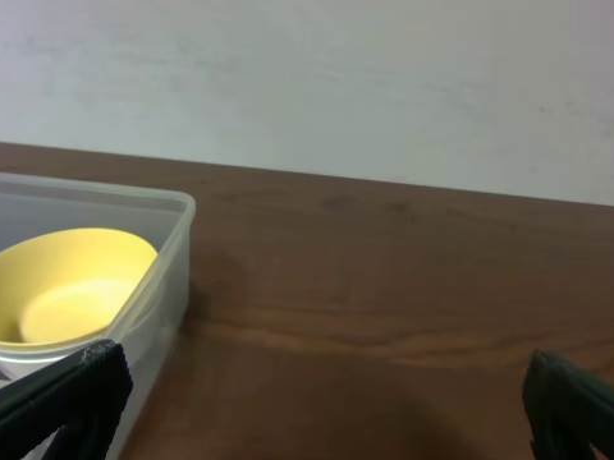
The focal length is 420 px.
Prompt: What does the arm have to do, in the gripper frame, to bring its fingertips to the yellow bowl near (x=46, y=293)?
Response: Move 208 mm to the left, 103 mm down and 190 mm forward.

